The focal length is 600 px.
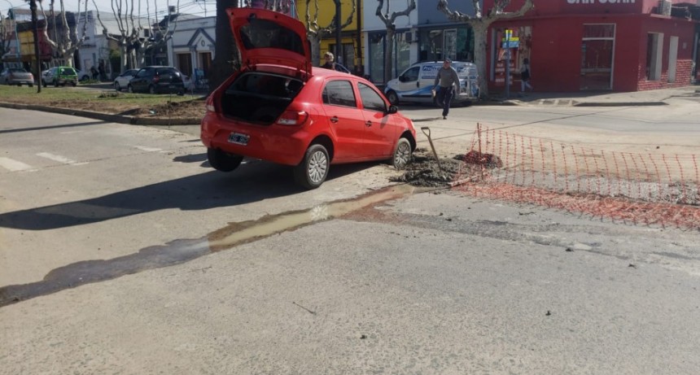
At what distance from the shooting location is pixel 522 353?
3852 mm

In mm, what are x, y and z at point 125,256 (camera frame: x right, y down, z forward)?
(-2165, 668, 5773)

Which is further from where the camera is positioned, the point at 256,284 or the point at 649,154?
the point at 649,154

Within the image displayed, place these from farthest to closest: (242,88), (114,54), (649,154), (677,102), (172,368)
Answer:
1. (114,54)
2. (677,102)
3. (649,154)
4. (242,88)
5. (172,368)

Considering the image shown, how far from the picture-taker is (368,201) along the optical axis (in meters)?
8.10

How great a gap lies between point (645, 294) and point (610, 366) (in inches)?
54.9

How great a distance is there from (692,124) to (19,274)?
1712cm

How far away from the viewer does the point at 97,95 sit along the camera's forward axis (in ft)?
88.9

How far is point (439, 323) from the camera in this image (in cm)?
429

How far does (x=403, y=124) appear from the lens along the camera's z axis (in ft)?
33.7

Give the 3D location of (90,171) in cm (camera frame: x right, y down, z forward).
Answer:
(-418, -26, 964)

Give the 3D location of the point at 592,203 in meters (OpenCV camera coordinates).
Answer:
(3.16, 0.21, 7.82)

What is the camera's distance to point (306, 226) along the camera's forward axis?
6836mm

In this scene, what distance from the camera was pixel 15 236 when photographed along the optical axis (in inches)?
251

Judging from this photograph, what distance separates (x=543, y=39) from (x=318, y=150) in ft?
79.7

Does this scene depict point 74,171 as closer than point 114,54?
Yes

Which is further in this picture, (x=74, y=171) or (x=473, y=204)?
(x=74, y=171)

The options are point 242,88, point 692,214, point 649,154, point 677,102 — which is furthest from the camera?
point 677,102

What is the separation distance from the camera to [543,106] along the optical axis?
943 inches

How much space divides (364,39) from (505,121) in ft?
68.1

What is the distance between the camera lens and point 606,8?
28469 mm

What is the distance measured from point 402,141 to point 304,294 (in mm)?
5948

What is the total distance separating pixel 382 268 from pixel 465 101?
19.5 m
